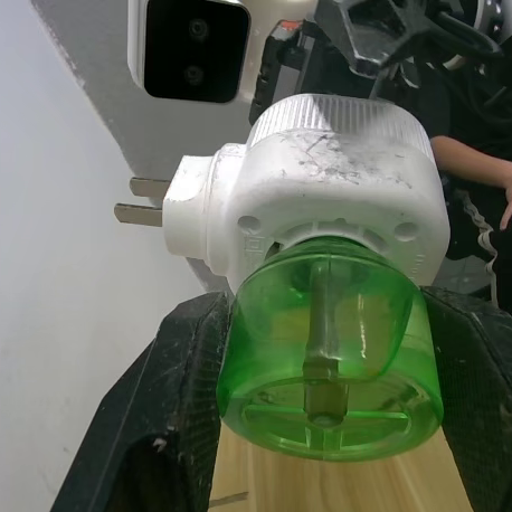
**Question:** How wide is the green bottle at pixel (328, 375) where the fingers would close on it? Give it in cm.
**Answer:** Approximately 3.7 centimetres.

